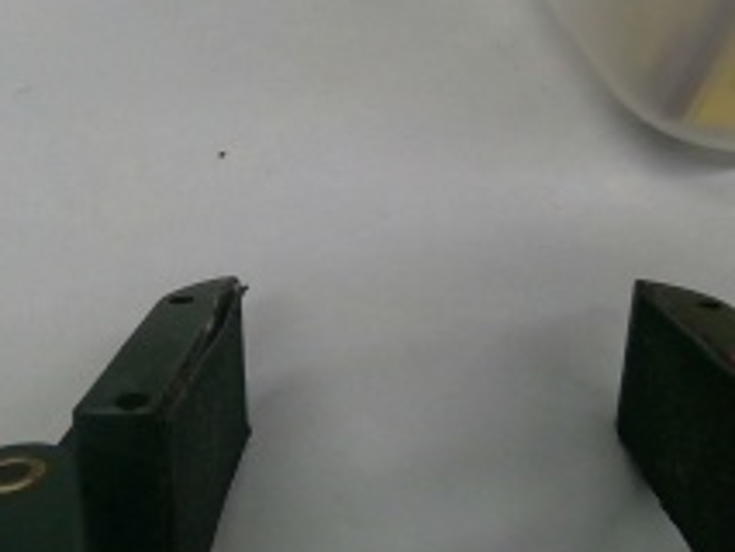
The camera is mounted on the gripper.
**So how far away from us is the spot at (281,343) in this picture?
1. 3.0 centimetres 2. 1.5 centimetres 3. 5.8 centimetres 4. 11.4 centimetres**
4. 11.4 centimetres

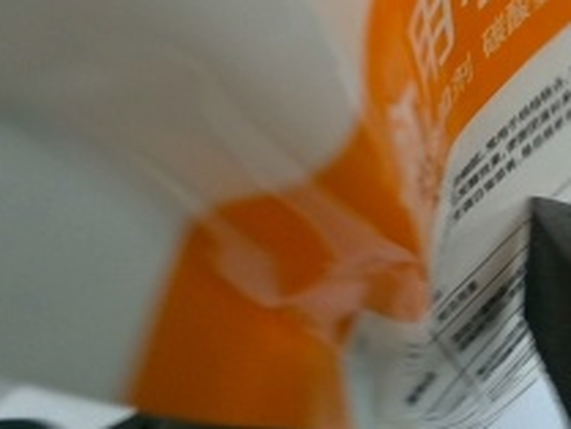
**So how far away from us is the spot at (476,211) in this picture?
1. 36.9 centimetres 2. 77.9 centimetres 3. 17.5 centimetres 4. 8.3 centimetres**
4. 8.3 centimetres

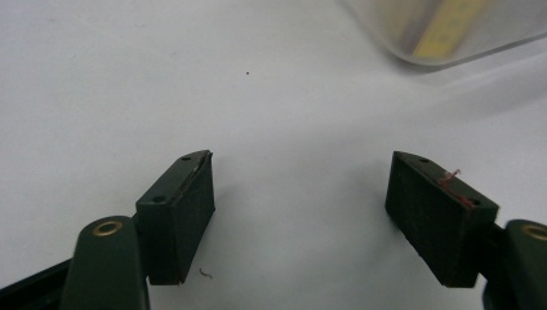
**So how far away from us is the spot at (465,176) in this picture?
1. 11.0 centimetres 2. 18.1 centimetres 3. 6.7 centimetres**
1. 11.0 centimetres

